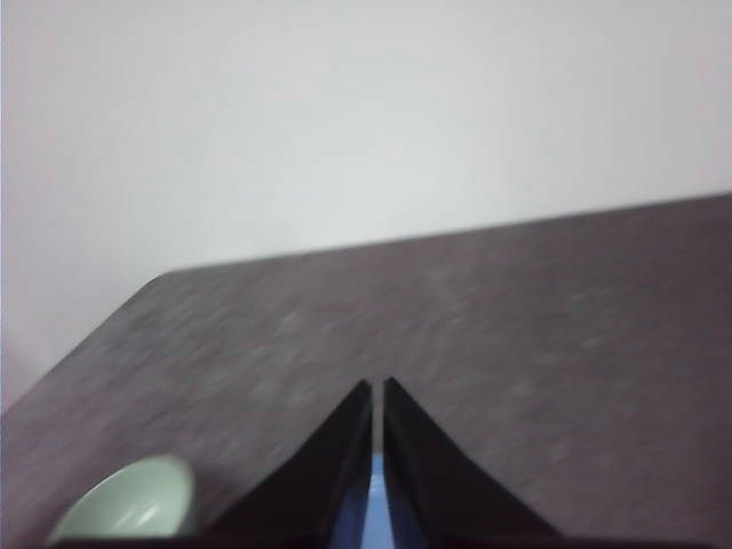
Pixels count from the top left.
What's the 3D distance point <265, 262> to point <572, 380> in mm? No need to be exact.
~606 mm
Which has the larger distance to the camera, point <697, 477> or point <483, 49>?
Point <483, 49>
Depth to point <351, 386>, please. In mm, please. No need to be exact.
~574 mm
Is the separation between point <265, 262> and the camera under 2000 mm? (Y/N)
Y
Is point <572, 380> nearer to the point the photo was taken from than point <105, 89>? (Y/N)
Y
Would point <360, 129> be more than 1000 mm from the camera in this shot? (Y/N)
N
